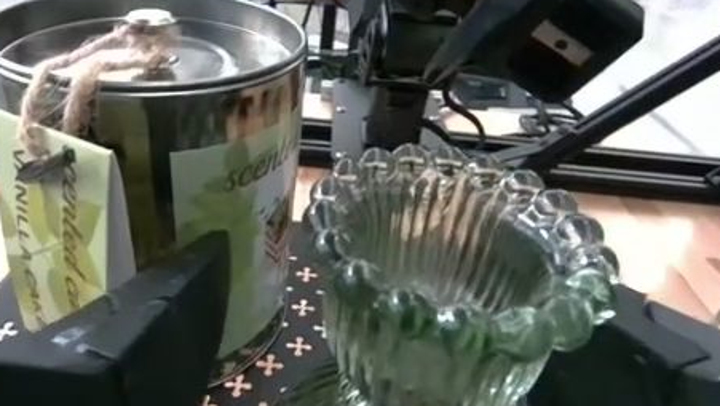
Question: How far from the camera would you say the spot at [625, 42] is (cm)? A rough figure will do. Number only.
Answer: 25

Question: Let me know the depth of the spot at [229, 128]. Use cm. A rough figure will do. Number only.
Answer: 11

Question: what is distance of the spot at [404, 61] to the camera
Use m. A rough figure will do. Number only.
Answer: 0.45

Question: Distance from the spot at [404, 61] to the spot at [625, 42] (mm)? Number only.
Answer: 217

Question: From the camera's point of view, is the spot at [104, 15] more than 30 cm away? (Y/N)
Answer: N

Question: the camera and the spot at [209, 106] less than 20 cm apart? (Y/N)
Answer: Y

